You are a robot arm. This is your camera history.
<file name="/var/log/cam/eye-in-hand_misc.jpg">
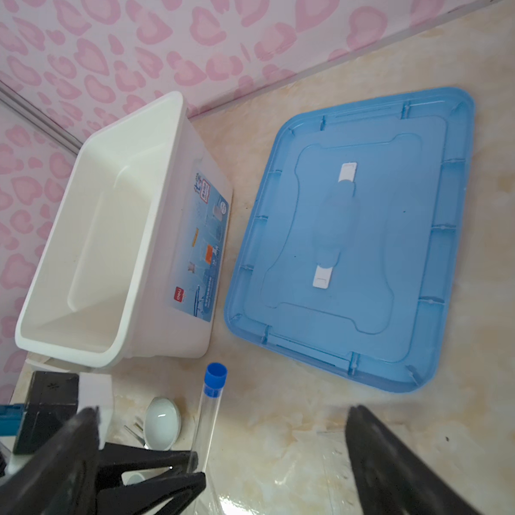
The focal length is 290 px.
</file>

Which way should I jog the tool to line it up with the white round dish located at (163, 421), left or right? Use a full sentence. Relative to the gripper, the white round dish located at (163, 421) is on the left.
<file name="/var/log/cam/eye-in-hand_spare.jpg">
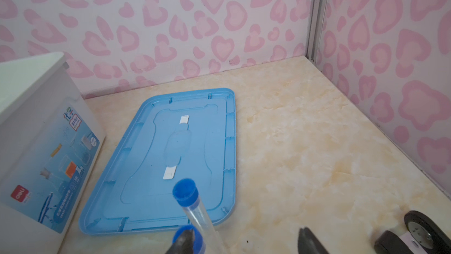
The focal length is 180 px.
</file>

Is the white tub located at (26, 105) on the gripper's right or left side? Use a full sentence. In this image, the white tub located at (26, 105) sits on the gripper's left.
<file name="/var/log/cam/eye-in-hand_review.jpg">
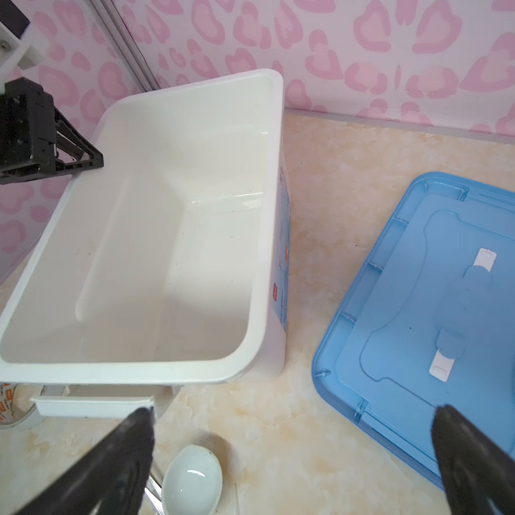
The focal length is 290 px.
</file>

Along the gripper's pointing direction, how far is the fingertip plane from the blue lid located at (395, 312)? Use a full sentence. The blue lid located at (395, 312) lies ahead of the gripper tips, along the gripper axis, by 21.8 cm.
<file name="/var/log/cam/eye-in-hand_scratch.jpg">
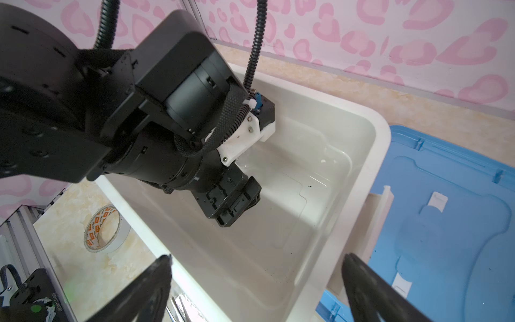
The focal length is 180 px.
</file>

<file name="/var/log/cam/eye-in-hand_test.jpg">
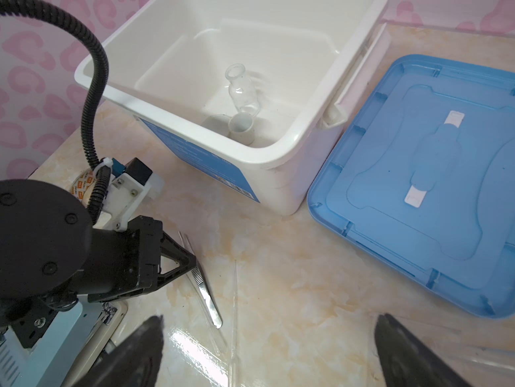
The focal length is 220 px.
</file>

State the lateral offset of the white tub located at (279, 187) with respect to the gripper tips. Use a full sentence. The lateral shift required before the jaws line up with the white tub located at (279, 187) is 1.5 cm right.
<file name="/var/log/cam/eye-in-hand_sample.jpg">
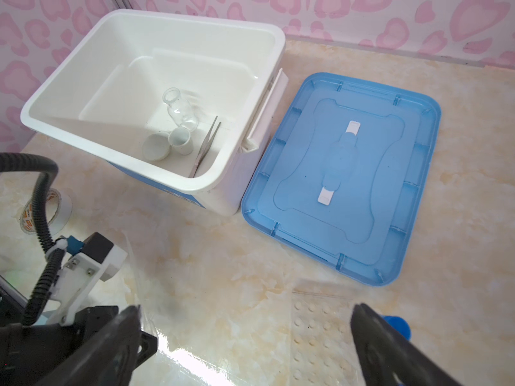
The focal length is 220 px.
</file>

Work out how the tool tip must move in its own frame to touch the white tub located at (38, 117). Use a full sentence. Along the gripper's own axes, the white tub located at (38, 117) is offset from the fingertips by 29.5 cm left, 4.0 cm up and 26.7 cm forward.
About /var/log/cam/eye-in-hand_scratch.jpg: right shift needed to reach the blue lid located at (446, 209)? yes
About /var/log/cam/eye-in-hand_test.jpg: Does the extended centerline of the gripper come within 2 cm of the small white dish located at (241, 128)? no
